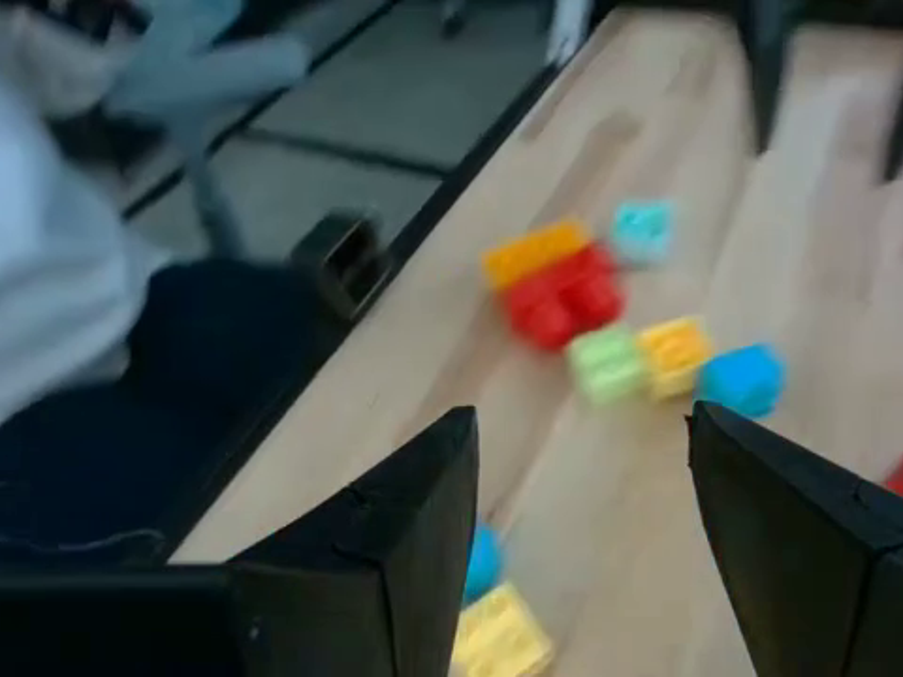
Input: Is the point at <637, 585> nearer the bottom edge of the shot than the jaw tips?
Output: Yes.
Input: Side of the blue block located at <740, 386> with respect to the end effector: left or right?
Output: Going by the photo, right.
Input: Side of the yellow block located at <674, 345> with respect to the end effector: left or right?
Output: Going by the photo, right.
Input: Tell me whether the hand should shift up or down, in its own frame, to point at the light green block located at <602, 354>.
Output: It's down.
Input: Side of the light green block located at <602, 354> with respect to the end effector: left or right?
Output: Going by the photo, right.
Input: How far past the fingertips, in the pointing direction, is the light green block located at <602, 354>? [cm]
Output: Around 19.3 centimeters to go.
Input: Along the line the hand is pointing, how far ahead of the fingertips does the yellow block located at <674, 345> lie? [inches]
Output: Approximately 7.6 inches.
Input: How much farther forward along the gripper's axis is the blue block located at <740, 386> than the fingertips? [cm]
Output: Close to 15.8 centimeters.
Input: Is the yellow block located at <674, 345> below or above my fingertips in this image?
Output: In the image, the yellow block located at <674, 345> is above the fingertips.
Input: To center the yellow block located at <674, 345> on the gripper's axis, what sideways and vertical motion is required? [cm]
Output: Shift 5.7 centimeters right and 5.7 centimeters down.
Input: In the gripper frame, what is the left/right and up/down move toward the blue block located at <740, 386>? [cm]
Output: The gripper should go 8.0 centimeters right and 6.4 centimeters down.
